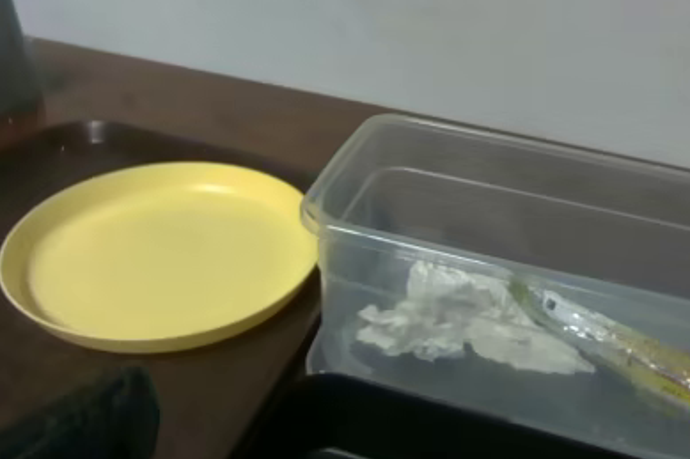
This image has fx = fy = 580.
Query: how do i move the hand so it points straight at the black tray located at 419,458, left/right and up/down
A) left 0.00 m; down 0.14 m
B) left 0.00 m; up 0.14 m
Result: A) left 0.00 m; down 0.14 m
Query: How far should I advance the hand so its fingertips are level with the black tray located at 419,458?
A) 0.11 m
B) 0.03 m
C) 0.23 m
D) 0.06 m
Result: A) 0.11 m
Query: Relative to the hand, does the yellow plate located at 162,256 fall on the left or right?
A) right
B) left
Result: B) left
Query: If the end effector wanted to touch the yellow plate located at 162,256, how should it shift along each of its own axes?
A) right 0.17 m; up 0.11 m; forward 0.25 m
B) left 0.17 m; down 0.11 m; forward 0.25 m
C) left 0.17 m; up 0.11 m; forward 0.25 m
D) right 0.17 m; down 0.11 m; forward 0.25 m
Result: B) left 0.17 m; down 0.11 m; forward 0.25 m
